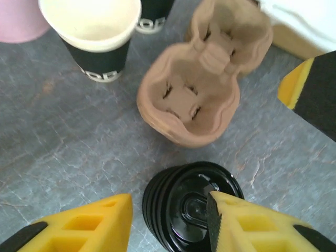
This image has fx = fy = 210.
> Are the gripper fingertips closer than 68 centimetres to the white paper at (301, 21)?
yes
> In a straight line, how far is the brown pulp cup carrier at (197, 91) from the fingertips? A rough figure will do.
My estimate: 20 centimetres.
